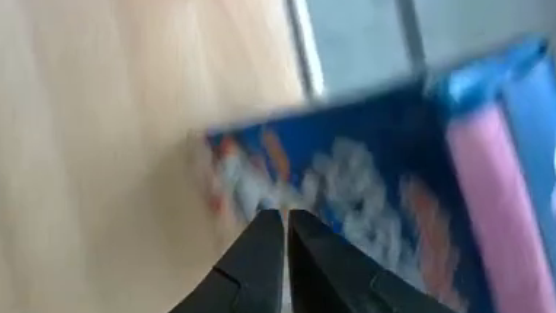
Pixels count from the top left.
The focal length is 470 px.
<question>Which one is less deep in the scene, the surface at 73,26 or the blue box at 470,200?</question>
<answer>The blue box at 470,200</answer>
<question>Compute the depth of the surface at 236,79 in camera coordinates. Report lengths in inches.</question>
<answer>7.9 inches</answer>
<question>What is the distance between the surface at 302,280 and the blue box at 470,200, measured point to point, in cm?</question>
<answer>3.8 centimetres</answer>
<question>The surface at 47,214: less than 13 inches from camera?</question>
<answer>Yes</answer>
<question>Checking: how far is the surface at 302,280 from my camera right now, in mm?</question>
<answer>88 millimetres</answer>
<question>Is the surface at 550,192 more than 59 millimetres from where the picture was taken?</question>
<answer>Yes</answer>
